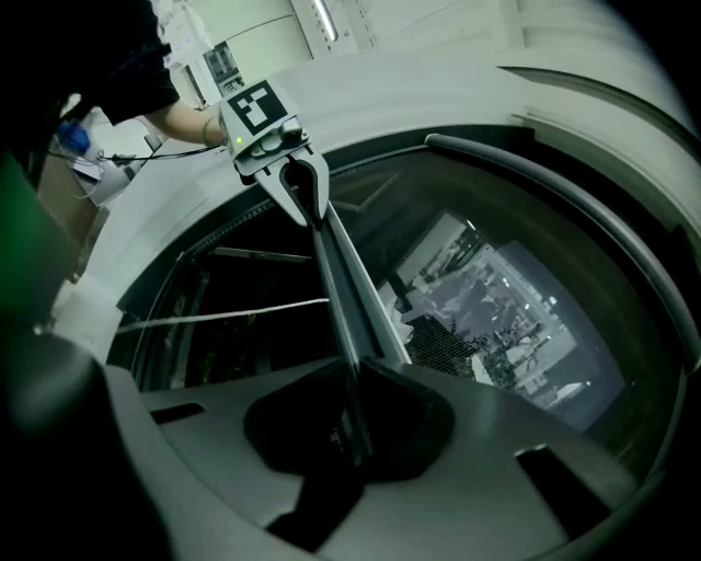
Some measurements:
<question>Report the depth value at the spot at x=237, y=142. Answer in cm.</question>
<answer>13.1</answer>
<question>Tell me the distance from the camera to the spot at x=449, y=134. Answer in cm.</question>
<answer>36.2</answer>
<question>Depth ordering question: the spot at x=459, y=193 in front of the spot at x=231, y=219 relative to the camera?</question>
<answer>yes</answer>
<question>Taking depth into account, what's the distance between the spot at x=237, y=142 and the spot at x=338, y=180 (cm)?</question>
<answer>23.4</answer>
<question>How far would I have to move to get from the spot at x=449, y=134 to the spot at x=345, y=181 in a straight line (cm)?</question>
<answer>38.4</answer>
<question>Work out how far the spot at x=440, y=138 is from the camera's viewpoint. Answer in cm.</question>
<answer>31.8</answer>
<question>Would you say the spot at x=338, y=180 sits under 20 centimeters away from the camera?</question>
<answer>no</answer>
